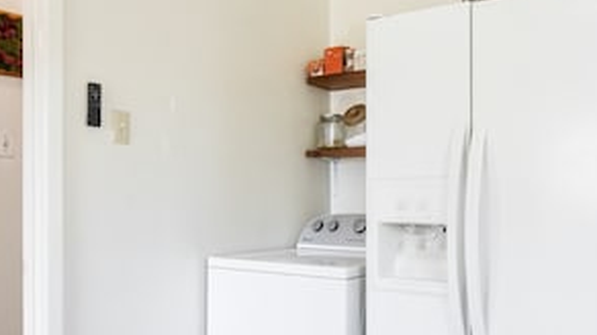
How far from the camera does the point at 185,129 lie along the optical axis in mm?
2559

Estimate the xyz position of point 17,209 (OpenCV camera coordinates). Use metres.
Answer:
(-1.33, 0.21, 3.26)

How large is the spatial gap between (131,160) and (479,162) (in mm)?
1269

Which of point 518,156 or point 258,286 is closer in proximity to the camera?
point 518,156

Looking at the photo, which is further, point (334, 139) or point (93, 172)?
point (334, 139)

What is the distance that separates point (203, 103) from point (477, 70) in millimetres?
1208

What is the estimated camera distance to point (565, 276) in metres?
1.65

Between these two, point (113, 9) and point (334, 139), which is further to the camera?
point (334, 139)

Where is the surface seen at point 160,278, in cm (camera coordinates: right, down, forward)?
(-50, 42, 244)

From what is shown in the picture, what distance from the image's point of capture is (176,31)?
2.54 metres

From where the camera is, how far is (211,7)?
8.76 feet

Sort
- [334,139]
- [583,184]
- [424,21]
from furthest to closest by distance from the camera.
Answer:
[334,139] > [424,21] > [583,184]

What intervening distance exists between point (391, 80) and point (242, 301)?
1035 mm

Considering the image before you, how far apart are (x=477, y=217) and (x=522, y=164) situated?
204mm

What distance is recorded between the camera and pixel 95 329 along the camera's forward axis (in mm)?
2253

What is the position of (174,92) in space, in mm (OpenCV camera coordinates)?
(-460, -286, 2525)

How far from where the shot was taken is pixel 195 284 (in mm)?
2563

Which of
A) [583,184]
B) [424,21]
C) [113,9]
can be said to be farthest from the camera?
[113,9]

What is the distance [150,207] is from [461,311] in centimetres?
123

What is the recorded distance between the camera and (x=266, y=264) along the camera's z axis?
92.8 inches

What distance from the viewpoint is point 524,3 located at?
1749 millimetres

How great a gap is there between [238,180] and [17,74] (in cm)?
131

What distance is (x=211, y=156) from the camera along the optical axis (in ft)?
8.71
